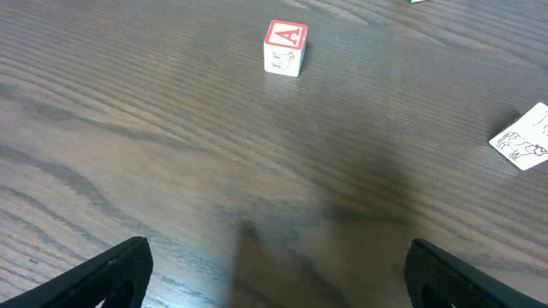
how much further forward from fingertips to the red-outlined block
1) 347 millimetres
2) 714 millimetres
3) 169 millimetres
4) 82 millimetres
3
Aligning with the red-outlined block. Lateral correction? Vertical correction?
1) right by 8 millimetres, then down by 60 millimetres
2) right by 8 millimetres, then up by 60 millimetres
2
